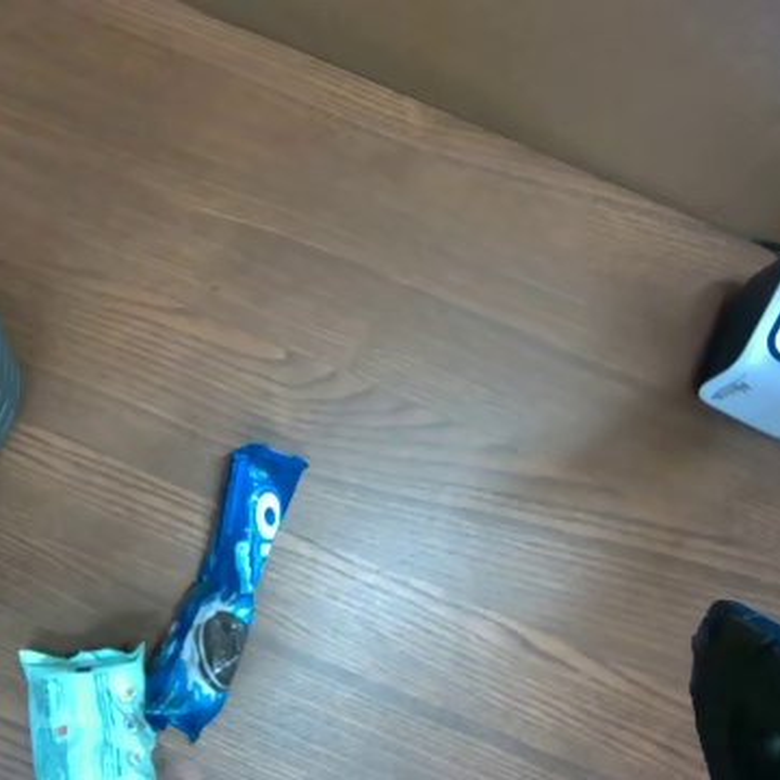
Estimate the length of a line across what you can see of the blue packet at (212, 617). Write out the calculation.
Physical size ≈ 17.9 cm
Opposite edges: (172, 725), (275, 451)
Apparent size = √((275 - 172)² + (725 - 451)²) = 293 px
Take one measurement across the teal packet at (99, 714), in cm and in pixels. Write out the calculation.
Physical size ≈ 6.6 cm
Opposite edges: (31, 717), (141, 713)
Apparent size = √((141 - 31)² + (717 - 713)²) = 110 px
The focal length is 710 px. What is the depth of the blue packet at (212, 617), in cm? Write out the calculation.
Distance from the camera = focal length × physical size / apparent size = 710 × 17.9 / 293 = 43.4 cm
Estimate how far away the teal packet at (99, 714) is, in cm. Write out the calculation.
Distance from the camera = focal length × physical size / apparent size = 710 × 6.6 / 110 = 42.6 cm
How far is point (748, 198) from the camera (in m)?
0.57
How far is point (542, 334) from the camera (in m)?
0.55
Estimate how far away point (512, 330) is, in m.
0.55
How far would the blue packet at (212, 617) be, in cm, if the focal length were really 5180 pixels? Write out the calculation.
Distance from the camera = focal length × physical size / apparent size = 5180 × 17.9 / 293 = 316.5 cm
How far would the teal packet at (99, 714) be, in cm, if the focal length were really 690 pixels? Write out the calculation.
Distance from the camera = focal length × physical size / apparent size = 690 × 6.6 / 110 = 41.4 cm
